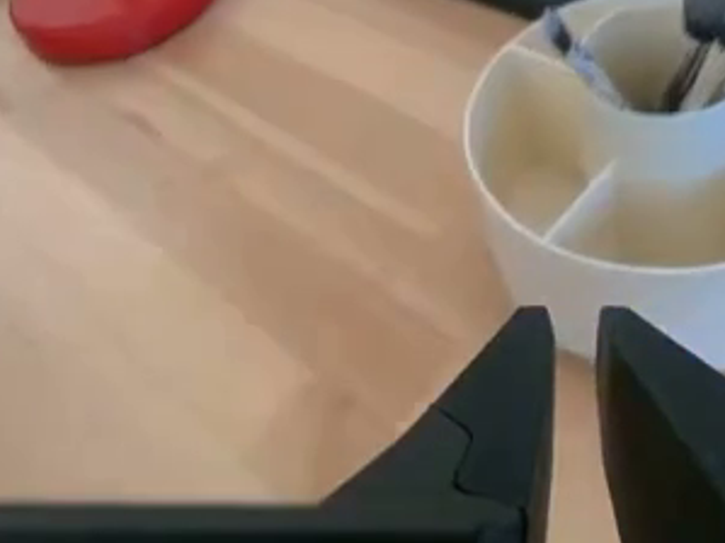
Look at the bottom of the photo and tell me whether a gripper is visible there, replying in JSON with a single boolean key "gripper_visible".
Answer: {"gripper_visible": true}
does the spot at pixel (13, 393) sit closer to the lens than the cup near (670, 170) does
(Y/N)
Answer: N
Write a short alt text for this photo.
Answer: Gripper near a white divided holder on wood
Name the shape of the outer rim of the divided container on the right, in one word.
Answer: Round
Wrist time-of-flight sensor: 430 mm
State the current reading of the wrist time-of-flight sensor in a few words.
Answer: 430 mm
